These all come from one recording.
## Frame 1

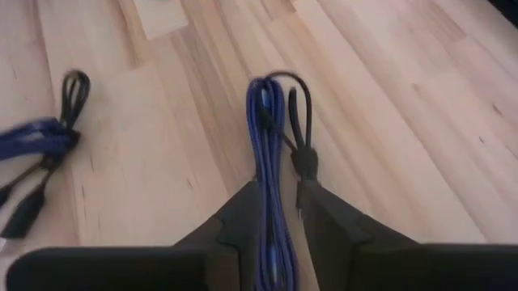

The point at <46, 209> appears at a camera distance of 194 mm.
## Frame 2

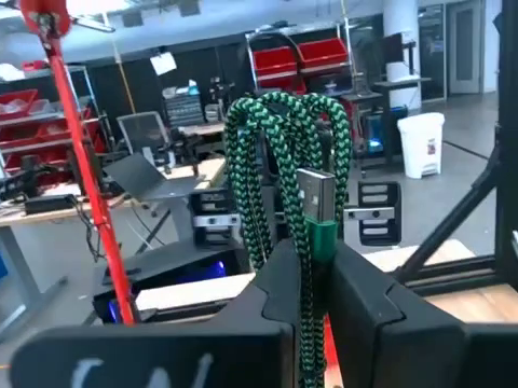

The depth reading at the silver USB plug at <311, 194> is 95 mm.
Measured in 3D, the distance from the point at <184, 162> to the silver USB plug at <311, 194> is 2484 mm.
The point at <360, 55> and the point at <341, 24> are 550 mm apart.
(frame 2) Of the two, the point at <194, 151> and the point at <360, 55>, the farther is the point at <360, 55>.
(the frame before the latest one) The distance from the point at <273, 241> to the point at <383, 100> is 138 mm.
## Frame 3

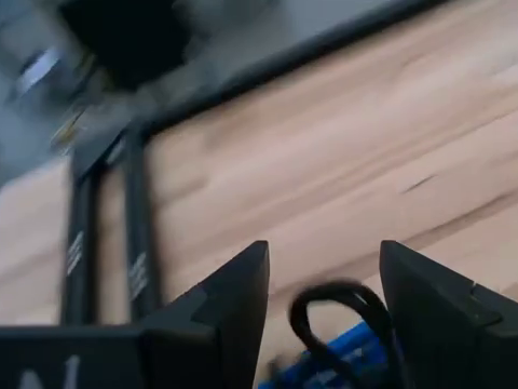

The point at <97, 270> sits 303 mm from the camera.
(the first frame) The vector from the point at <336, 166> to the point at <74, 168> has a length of 201 mm.
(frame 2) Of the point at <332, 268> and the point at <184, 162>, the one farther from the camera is the point at <184, 162>.
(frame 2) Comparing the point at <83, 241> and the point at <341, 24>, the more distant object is the point at <341, 24>.
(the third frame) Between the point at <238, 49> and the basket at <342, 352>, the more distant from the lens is the point at <238, 49>.
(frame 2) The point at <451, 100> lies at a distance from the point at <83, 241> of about 5344 mm.
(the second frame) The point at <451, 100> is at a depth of 5158 mm.
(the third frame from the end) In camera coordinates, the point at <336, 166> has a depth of 191 mm.
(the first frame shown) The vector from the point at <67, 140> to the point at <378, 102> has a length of 238 mm.
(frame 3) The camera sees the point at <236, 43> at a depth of 2262 mm.
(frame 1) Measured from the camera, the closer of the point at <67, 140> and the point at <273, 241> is the point at <273, 241>.
